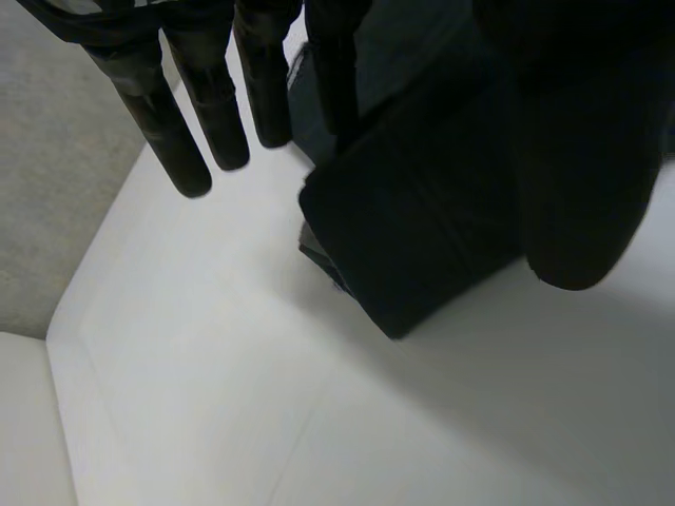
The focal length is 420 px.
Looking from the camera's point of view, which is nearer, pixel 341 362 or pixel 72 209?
pixel 341 362

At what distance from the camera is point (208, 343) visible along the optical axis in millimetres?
293

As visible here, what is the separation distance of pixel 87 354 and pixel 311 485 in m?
0.360

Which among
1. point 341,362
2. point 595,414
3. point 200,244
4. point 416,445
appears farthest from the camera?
point 200,244

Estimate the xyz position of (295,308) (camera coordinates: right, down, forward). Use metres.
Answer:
(-0.025, 0.031, 0.244)

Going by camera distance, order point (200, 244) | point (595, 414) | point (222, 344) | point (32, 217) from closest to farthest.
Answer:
point (595, 414) → point (222, 344) → point (200, 244) → point (32, 217)

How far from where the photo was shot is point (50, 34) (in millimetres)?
517

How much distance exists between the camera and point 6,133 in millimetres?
514

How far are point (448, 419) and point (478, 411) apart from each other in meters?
0.013

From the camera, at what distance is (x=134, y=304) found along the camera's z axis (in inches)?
16.07

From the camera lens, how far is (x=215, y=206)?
0.367m

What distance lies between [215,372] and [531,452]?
19.9 centimetres

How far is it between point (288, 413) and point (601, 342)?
150 millimetres

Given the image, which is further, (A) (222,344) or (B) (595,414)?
(A) (222,344)

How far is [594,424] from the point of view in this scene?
13.3 centimetres

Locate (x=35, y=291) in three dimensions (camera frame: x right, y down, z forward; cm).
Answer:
(-42.4, 4.9, 57.3)

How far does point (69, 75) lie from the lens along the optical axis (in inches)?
21.18

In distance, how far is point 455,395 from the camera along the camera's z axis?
16.5 cm

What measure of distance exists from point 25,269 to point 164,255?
0.301 m

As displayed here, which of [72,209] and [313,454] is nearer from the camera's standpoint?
[313,454]

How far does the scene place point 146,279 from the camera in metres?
0.411

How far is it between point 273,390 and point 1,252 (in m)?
0.516

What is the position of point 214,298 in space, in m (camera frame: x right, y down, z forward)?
(-0.093, 0.032, 0.309)
